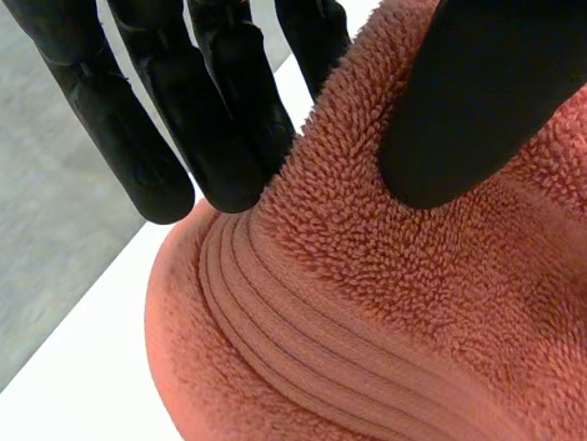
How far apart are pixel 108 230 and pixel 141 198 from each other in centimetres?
50.6

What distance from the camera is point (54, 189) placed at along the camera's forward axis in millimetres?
547

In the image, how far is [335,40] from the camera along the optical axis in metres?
0.141

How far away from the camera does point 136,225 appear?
2.017 ft

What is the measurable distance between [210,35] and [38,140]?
0.475 m

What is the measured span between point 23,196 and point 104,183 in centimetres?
9.0

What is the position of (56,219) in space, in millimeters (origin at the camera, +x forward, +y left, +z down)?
(550, 268, -1)

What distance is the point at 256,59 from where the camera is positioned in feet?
0.439

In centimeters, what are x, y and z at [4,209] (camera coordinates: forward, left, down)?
(51.4, 30.7, -1.2)

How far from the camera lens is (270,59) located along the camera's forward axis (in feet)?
2.409

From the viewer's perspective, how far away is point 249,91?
132 millimetres

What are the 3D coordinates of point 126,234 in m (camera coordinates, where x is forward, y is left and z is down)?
(0.607, 0.207, 0.017)

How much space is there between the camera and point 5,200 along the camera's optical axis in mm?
514

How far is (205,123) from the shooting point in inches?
4.80

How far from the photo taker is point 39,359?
1.676ft
